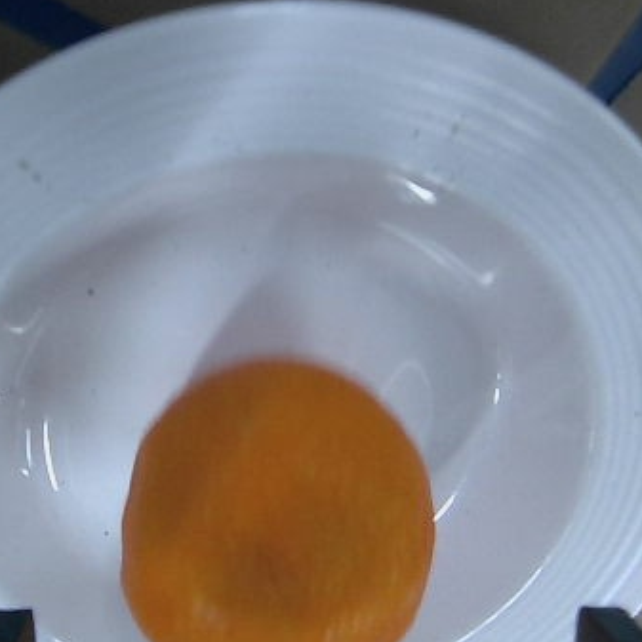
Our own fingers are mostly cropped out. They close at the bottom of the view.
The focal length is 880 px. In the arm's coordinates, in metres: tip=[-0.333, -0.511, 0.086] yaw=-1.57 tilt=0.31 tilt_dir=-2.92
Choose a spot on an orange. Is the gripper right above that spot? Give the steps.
Orange: at (280, 521)
Spot straight below the gripper: (268, 485)
Offset right in the image ≈ 0.003 m
Offset up in the image ≈ -0.006 m
Image right, in the arm's axes = (cos(yaw), sin(yaw)) = (cos(-1.57), sin(-1.57)) = (0.001, -1.000)
Image up, in the arm's axes = (-sin(yaw), cos(yaw)) = (1.000, 0.001)
Move = offset right * image right + offset up * image up = 0.003 * (0.001, -1.000) + (-0.006) * (1.000, 0.001) = (-0.006, -0.003) m
Goal = tip + move = (-0.333, -0.511) + (-0.006, -0.003) = (-0.339, -0.514) m
Length of the move = sqrt((-0.006)^2 + (-0.003)^2) = 0.007 m
Lined up (within 0.02 m)? 0.007 < 0.02, so yes
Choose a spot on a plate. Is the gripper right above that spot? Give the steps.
Plate: at (364, 189)
Spot straight below the gripper: (268, 485)
Offset right in the image ≈ 0.025 m
Offset up in the image ≈ 0.063 m
Image right, in the arm's axes = (cos(yaw), sin(yaw)) = (cos(-1.57), sin(-1.57)) = (0.001, -1.000)
Image up, in the arm's axes = (-sin(yaw), cos(yaw)) = (1.000, 0.001)
Move = offset right * image right + offset up * image up = 0.025 * (0.001, -1.000) + 0.063 * (1.000, 0.001) = (0.063, -0.025) m
Goal = tip + move = (-0.333, -0.511) + (0.063, -0.025) = (-0.270, -0.536) m
Length of the move = sqrt(0.063^2 + (-0.025)^2) = 0.068 m
Lined up (within 0.02 m)? 0.068 >= 0.02, so no
